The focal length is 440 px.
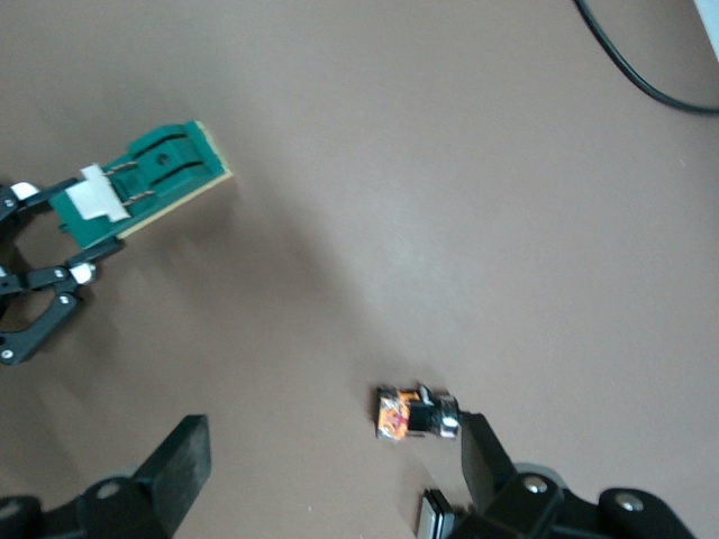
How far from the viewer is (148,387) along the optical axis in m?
0.357

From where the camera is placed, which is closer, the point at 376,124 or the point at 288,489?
the point at 376,124

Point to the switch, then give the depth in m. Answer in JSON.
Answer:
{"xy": [151, 179], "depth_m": 0.297}

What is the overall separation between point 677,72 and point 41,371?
58.3 centimetres

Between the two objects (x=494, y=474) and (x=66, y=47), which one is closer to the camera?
(x=494, y=474)

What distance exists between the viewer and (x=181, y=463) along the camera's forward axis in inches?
5.10

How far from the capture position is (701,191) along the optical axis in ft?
1.236

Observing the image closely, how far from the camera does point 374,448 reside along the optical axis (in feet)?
1.240

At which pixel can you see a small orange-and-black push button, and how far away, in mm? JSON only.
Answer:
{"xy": [410, 412], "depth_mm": 347}

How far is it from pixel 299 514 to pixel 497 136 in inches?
14.43

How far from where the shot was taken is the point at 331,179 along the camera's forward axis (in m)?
0.350

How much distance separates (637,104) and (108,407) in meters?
0.510

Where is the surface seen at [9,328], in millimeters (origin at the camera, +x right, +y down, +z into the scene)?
(-280, 46, 342)

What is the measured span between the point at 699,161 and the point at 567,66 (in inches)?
5.67

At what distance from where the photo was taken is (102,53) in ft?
1.071

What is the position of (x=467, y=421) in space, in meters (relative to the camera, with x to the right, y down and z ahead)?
(0.034, 0.049, 0.142)

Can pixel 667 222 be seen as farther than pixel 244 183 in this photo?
Yes

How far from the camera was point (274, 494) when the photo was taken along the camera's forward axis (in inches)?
14.80

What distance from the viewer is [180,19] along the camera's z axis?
32.8cm
